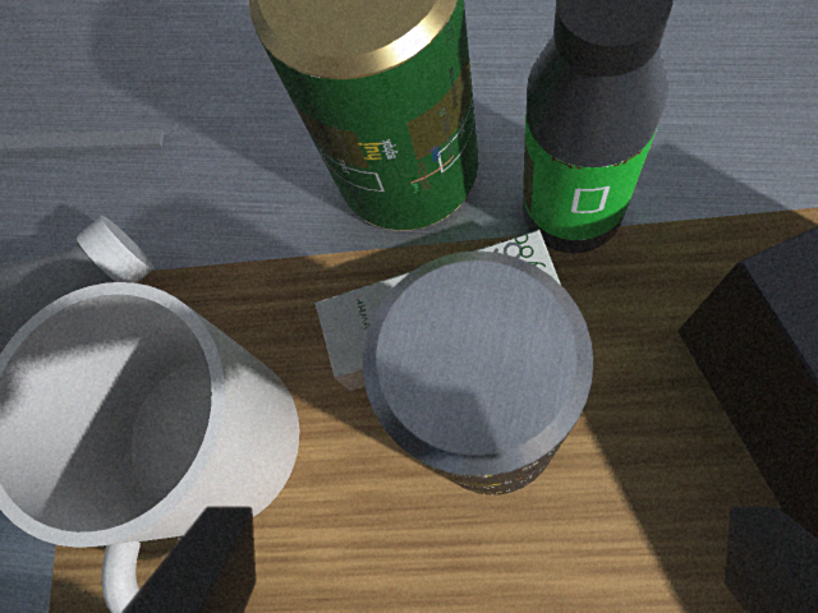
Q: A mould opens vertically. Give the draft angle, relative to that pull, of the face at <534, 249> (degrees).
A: 90 degrees
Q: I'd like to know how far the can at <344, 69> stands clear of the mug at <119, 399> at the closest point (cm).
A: 8 cm
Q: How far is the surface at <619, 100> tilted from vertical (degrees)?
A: 19 degrees
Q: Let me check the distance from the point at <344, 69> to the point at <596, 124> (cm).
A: 8 cm
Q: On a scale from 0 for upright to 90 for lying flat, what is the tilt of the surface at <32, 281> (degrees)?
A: 61 degrees
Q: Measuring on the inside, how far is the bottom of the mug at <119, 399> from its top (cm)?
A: 8 cm
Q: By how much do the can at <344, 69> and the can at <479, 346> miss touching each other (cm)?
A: 7 cm
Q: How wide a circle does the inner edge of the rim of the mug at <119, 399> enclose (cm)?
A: 7 cm
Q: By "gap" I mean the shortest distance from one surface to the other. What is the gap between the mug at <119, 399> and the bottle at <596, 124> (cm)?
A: 12 cm
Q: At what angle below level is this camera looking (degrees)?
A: 71 degrees
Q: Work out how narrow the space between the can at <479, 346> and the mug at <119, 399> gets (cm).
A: 5 cm
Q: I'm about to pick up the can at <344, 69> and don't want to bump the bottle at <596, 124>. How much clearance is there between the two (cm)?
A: 2 cm
